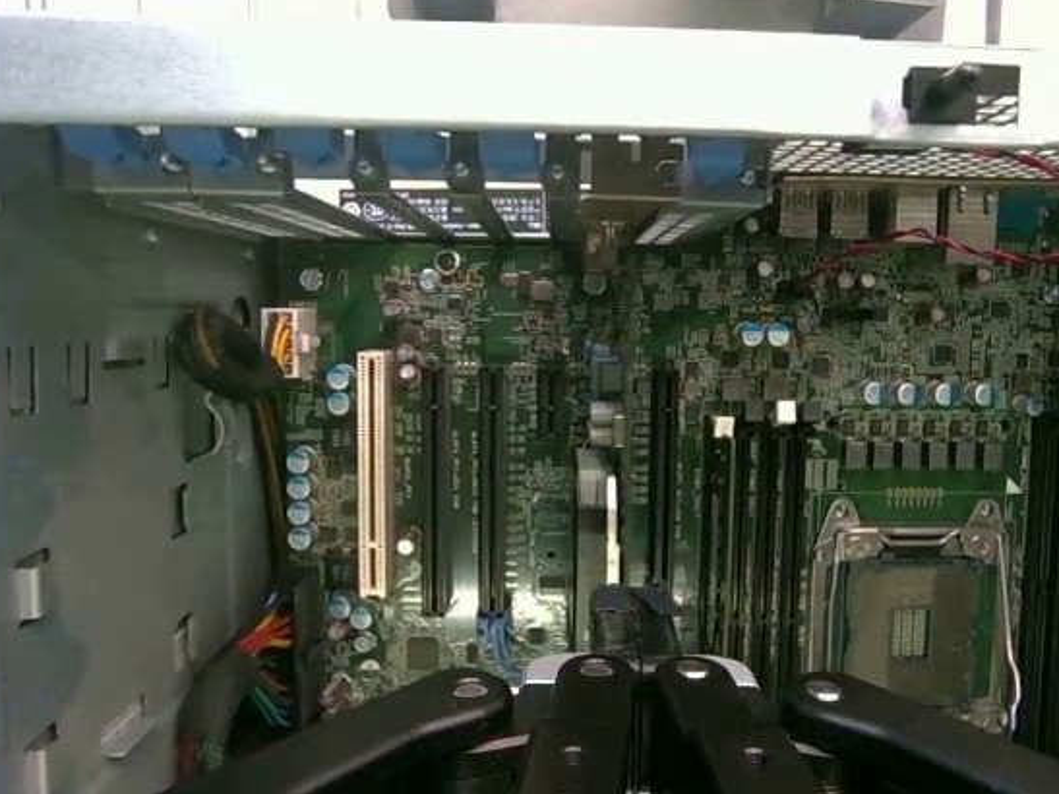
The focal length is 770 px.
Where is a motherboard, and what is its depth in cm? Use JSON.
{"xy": [765, 425], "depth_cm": 27.5}
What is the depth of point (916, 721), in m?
0.093
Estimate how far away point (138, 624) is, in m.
0.194
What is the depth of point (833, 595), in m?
0.282
